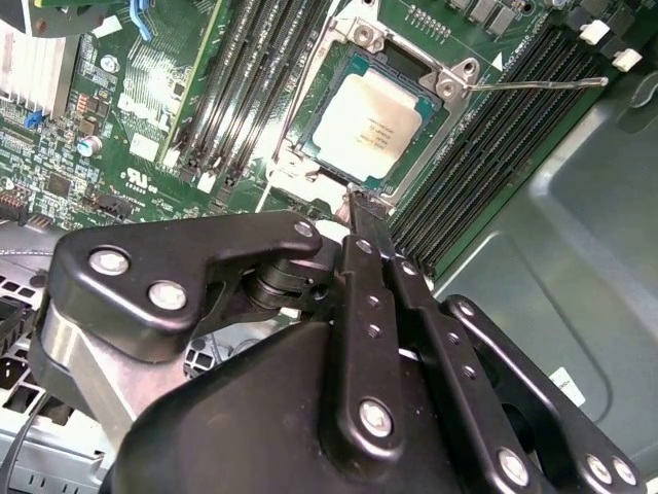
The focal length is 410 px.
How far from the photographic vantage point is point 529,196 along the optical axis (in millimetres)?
214

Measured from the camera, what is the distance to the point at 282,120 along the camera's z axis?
0.202 metres

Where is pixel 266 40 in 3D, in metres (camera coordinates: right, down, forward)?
(-0.027, -0.091, 0.182)

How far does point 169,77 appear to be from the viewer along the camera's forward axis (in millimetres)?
194

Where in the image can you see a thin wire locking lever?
(535, 84)

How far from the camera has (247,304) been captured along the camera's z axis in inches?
4.37

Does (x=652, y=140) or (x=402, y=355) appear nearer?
(x=402, y=355)

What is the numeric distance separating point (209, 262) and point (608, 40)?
18.3 cm

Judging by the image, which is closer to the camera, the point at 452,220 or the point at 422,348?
the point at 422,348

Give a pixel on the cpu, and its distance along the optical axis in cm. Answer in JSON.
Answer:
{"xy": [372, 126], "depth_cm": 19.5}

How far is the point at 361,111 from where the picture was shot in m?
0.192

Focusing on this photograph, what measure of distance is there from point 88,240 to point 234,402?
0.130ft

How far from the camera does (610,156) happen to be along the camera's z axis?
0.183m

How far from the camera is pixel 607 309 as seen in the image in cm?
14.8

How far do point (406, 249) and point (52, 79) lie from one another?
19.8cm

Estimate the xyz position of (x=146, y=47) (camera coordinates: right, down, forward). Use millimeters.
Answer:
(-84, -91, 187)

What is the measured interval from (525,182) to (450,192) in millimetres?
41

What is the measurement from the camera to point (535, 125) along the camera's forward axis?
0.201 metres

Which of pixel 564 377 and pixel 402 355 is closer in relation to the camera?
pixel 402 355
